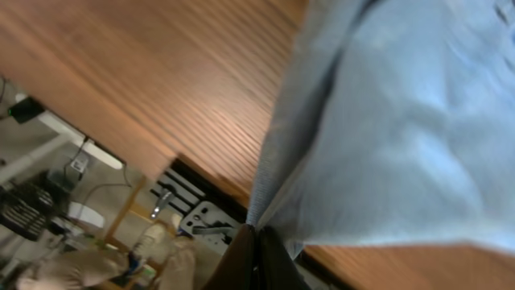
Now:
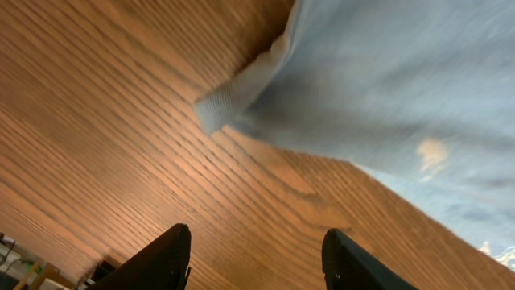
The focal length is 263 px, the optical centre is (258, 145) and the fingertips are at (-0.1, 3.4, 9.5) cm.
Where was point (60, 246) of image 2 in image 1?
[142, 148]
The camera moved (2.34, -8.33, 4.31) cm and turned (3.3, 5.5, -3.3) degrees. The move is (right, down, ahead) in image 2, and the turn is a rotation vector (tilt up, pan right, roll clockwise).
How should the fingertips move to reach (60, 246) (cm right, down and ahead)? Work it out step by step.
Match in image 1: (142, 148)
Lens distortion: small
Without the rotation = (142, 148) rotated by (-3.3, -5.5, 3.3) degrees = (110, 156)
Parallax in y = 156 - 246 = -90 px
Pixels from centre = 156 - 145 = 11 px
Depth = (focal length * move down - pixels from centre * move ahead) / parallax = (263 * (-8.33) - 11 * 4.31) / (-90) = (-2190.79 - 47.41) / (-90) = -2238.2 / (-90) = 24.9 cm
Right of the camera: about -19.0 cm
Down from the camera: about 9.6 cm
Offset = (right, down, depth) - fingertips = (-19.0, 9.6, 24.9) - (-0.1, 3.4, 9.5) = (-18.9, 6.2, 15.4) cm
Is that point where the fingertips would close? no
